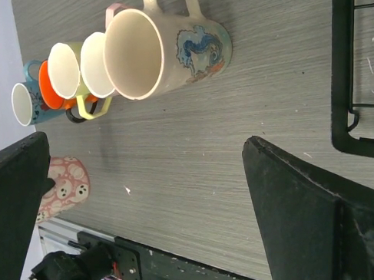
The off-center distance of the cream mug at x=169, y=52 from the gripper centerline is 0.02 m right.
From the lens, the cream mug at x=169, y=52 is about 0.32 m away.
